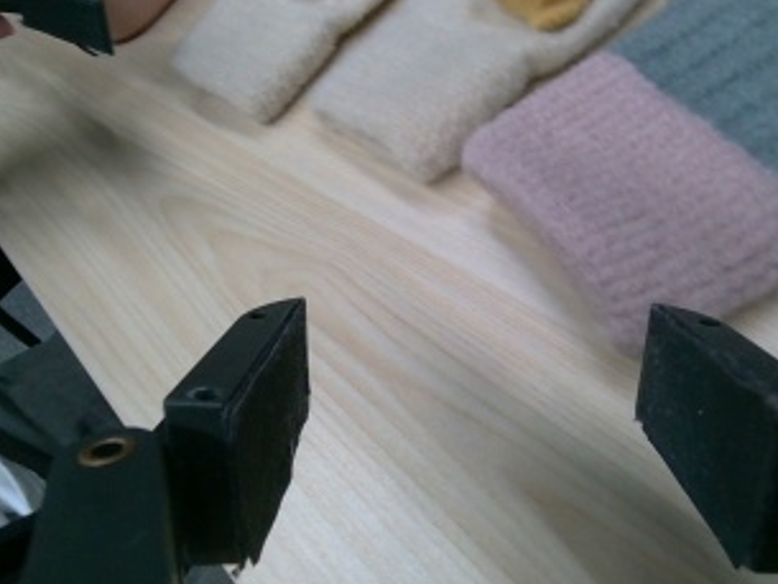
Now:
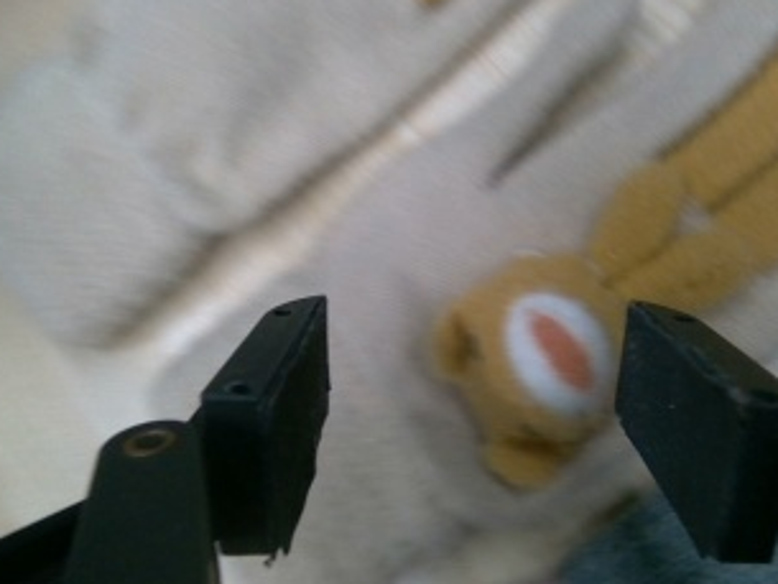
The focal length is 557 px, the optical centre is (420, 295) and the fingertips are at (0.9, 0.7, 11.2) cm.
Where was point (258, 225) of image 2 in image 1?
[366, 18]
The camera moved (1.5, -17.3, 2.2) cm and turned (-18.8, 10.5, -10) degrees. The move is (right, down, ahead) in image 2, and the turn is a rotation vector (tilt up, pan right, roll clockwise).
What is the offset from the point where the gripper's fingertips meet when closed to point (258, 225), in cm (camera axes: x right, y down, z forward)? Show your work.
Match in image 1: (366, 18)
Lens distortion: small
With the camera's turn undone = (366, 18) rotated by (18.8, -10.5, 10) degrees = (314, -300)
Shift in y = -300 - 225 = -525 px
Pixels from centre = -300 - 295 = -595 px
Depth = (focal length · move down - pixels from centre · move ahead) / shift = (557 · (-17.3) - (-595) · 2.2) / (-525) = (-9636.1 - (-1309)) / (-525) = -8327.1 / (-525) = 15.9 cm
Right of the camera = (x - centre x) · depth / focal length = (258 - 420) · 15.9 / 557 = -4.6 cm
Down from the camera = (y - centre y) · depth / focal length = (225 - 295) · 15.9 / 557 = -2.0 cm
From the fingertips = (right, down, depth) - fingertips = (-4.6, -2.0, 15.9) - (0.9, 0.7, 11.2) = (-5.5, -2.7, 4.7) cm
Is that point where the fingertips would close? no
